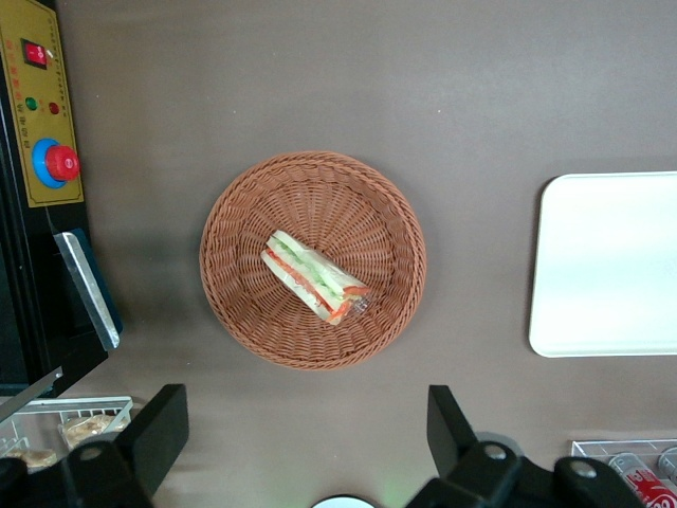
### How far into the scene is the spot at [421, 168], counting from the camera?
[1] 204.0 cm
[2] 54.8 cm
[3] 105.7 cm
2

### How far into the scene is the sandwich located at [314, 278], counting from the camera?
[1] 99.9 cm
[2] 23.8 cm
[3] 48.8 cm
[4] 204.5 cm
3

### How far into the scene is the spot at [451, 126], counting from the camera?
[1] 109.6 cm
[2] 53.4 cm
2

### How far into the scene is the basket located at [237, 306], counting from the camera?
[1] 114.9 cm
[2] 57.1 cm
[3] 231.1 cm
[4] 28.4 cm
2

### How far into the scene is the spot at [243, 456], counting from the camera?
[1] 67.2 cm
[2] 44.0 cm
1

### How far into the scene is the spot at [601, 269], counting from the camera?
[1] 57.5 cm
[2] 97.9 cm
1

